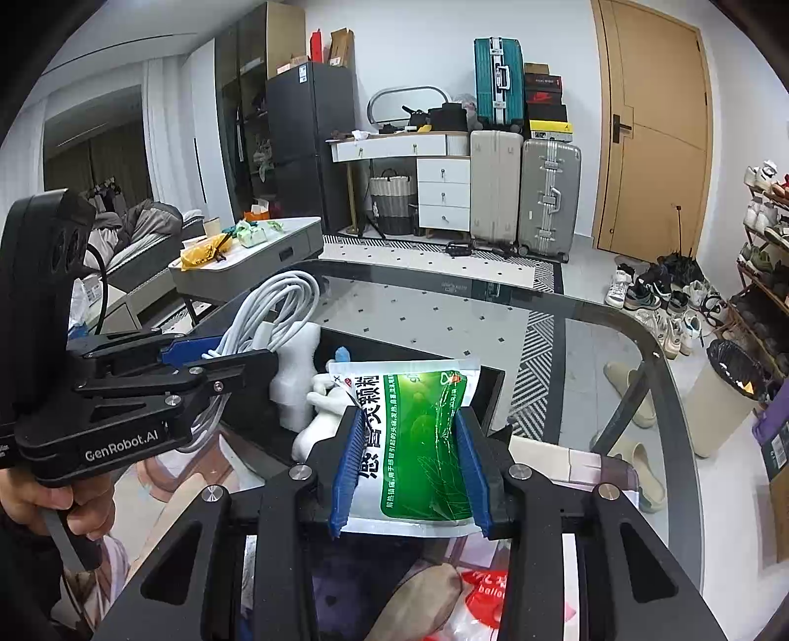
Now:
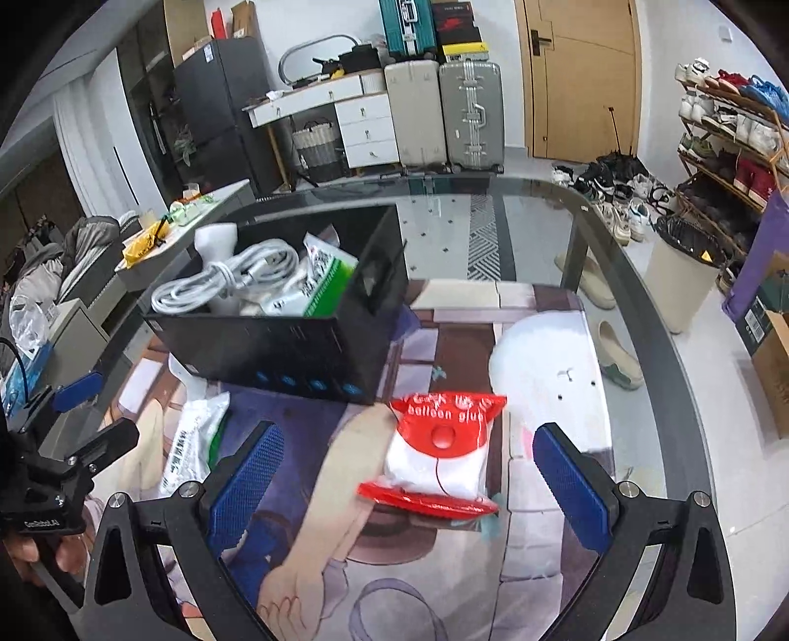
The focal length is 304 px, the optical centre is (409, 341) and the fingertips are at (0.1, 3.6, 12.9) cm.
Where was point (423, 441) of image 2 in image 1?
[487, 615]
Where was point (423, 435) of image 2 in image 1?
[487, 610]
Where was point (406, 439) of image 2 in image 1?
[472, 612]
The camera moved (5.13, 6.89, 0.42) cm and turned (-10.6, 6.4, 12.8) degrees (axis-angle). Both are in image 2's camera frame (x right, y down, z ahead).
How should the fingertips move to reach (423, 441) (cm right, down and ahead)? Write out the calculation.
Match in image 1: (487, 615)
Lens distortion: too large to triangulate
Depth by eye: about 13.8 cm
Right of the camera: about 0.7 cm
Down from the camera: about 4.7 cm
Offset = (right, down, depth) - fingertips = (0.7, 4.7, 13.8) - (0.1, 3.6, 12.9) = (0.6, 1.1, 0.9) cm
Between the fingers? maybe
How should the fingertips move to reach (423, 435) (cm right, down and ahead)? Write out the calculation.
Match in image 1: (487, 610)
Lens distortion: too large to triangulate
Depth by eye: about 13.9 cm
Right of the camera = (x - centre x) * depth / focal length = (423 - 409) * 13.9 / 304 = 0.6 cm
Down from the camera = (y - centre y) * depth / focal length = (435 - 341) * 13.9 / 304 = 4.3 cm
Offset = (right, down, depth) - fingertips = (0.6, 4.3, 13.9) - (0.1, 3.6, 12.9) = (0.5, 0.7, 1.0) cm
Between the fingers? maybe
